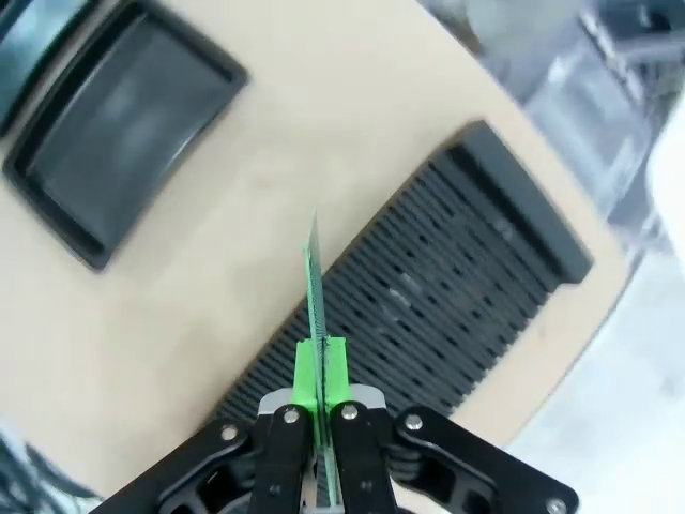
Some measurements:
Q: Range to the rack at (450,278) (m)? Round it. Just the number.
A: 0.31
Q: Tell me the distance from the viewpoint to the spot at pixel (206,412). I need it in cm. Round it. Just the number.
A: 32
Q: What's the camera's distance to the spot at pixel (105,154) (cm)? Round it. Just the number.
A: 26
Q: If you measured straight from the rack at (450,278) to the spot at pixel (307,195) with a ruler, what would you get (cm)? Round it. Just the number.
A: 13
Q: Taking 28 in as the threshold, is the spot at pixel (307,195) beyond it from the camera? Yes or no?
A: No
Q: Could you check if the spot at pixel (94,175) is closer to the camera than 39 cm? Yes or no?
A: Yes
